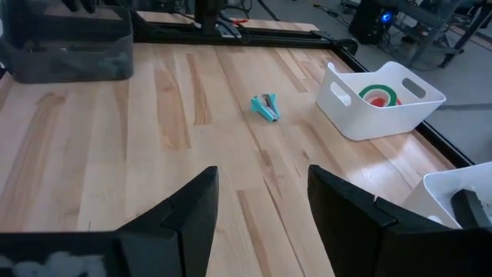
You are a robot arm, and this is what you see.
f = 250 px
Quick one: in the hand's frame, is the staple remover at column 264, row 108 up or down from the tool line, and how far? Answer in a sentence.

You'd move 0.049 m down.

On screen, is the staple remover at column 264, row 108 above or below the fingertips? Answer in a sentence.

The staple remover at column 264, row 108 appears above the fingertips in the frame.

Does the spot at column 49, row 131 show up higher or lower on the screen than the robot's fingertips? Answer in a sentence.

In the photo, the spot at column 49, row 131 appears higher than the robot's fingertips.

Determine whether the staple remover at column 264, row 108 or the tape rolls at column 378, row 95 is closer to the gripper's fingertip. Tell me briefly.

The nearer one: the staple remover.

